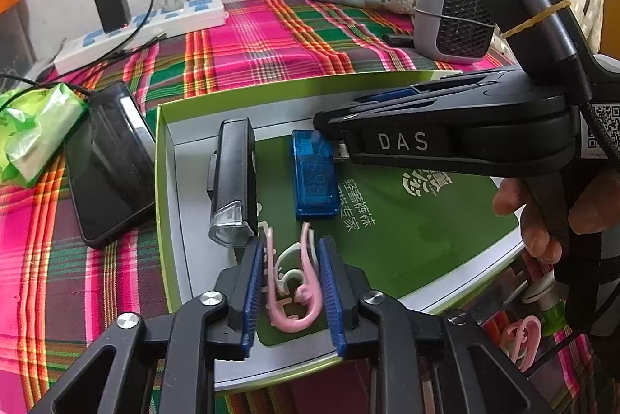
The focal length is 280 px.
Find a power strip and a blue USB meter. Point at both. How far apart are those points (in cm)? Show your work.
Power strip: at (144, 27), depth: about 28.8 cm
Blue USB meter: at (314, 175), depth: about 14.3 cm
Gap across the image: about 27.4 cm
Depth gap = 28.8 - 14.3 = 14.5 cm
Total distance = sqrt(gap across the image^2 + depth gap^2) = sqrt(27.4^2 + 14.5^2) = 31.0 cm
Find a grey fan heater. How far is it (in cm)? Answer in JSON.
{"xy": [452, 14], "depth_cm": 22.6}
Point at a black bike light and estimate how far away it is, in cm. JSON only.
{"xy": [232, 176], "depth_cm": 12.6}
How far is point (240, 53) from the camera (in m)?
0.27
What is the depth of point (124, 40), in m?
0.28
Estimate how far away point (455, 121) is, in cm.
6.3
